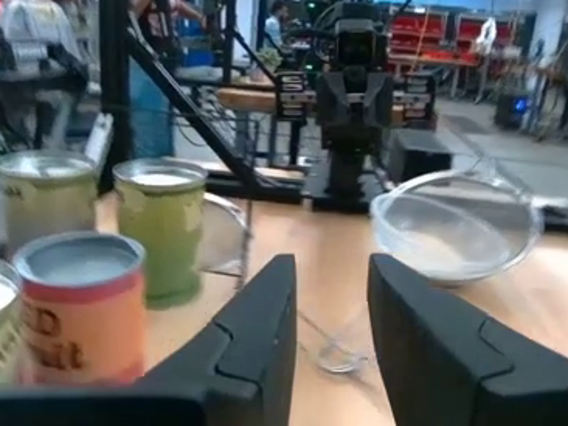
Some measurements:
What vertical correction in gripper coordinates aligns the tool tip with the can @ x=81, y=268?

7.4 cm down

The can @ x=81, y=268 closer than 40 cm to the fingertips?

Yep

